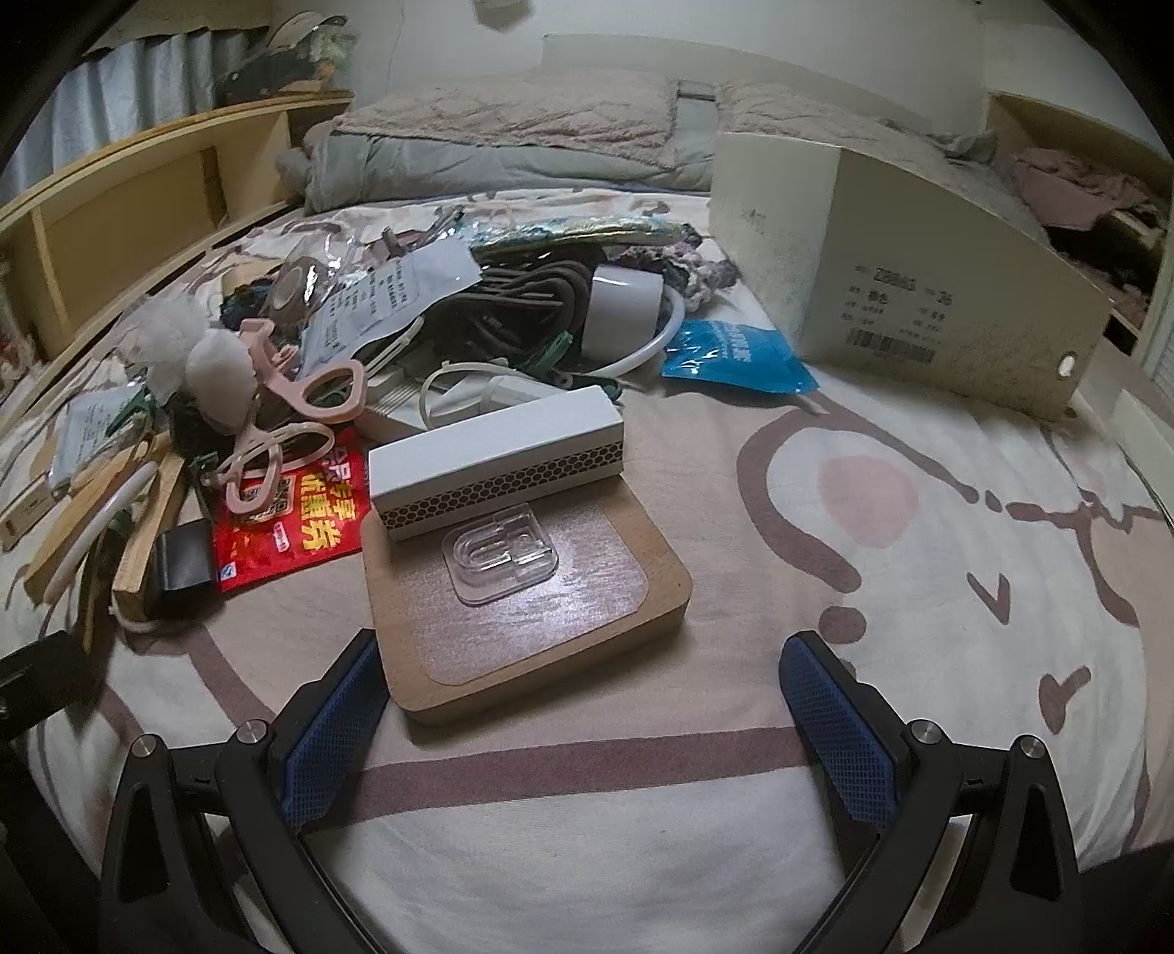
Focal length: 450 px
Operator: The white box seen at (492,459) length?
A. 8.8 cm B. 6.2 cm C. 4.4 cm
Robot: B. 6.2 cm
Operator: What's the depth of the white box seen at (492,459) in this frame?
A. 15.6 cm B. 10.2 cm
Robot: B. 10.2 cm
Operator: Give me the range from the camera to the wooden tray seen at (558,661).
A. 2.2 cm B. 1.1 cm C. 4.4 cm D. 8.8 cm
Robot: D. 8.8 cm
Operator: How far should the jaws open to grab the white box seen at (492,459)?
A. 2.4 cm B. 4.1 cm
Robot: A. 2.4 cm
